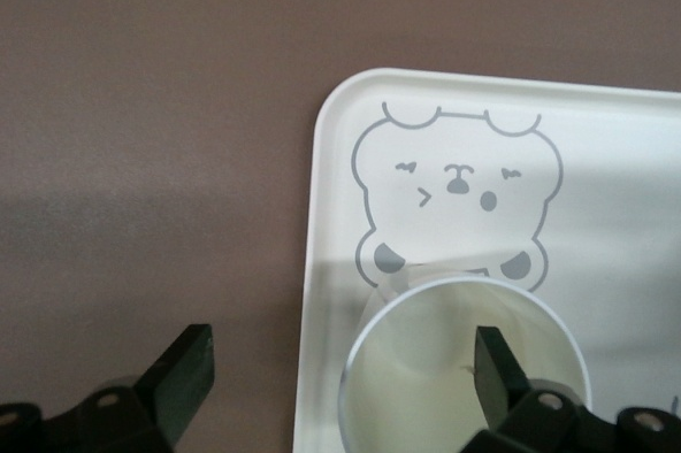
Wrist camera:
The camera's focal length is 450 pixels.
Is the white cup at (407, 398) misaligned with the gripper's pointing axis by more than 2.6cm? Return a boolean. True
To place the tray at (583, 194) at the white cup at (407, 398), which direction across the image would it travel, left or right? left
Assuming the tray at (583, 194) stays put, should the white cup at (407, 398) be carried down or up in the picture to reach it? up
